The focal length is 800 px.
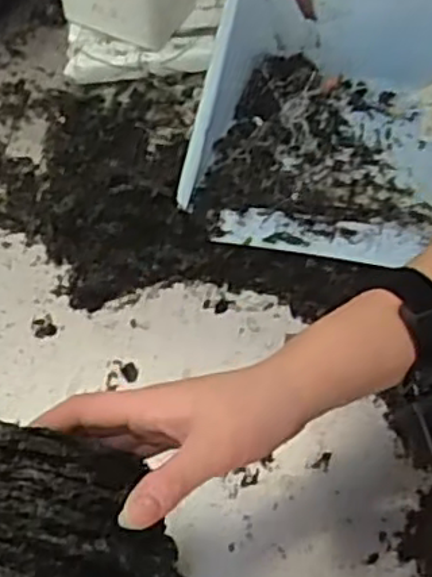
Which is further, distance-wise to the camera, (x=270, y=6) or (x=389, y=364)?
(x=270, y=6)

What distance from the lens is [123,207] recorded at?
68.2 centimetres

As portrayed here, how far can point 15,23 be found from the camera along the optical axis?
32.46 inches

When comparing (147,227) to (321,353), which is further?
(147,227)

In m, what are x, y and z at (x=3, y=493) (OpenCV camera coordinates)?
(-0.099, 0.096, 0.368)

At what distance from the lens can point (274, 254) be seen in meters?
0.665

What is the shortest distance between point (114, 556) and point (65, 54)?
55.4 cm

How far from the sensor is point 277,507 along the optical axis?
571 mm

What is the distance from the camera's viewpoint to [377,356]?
434 mm

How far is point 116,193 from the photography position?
2.254 ft

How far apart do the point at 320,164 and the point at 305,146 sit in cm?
2.2

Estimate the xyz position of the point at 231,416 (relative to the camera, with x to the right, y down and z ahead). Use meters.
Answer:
(0.008, 0.065, 0.408)

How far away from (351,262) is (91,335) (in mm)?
220

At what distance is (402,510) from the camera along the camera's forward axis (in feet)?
1.866

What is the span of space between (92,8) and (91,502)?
53.8 cm

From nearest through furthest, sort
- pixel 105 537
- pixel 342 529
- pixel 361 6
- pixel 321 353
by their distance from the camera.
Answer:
pixel 105 537 < pixel 321 353 < pixel 342 529 < pixel 361 6

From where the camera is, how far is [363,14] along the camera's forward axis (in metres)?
0.722

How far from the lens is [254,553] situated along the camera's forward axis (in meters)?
0.554

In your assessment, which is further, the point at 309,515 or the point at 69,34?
the point at 69,34

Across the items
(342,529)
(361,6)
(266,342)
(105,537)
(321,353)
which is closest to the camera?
(105,537)

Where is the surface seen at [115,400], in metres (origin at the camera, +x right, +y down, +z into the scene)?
(-0.054, 0.060, 0.422)

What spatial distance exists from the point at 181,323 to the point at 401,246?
19.1 centimetres
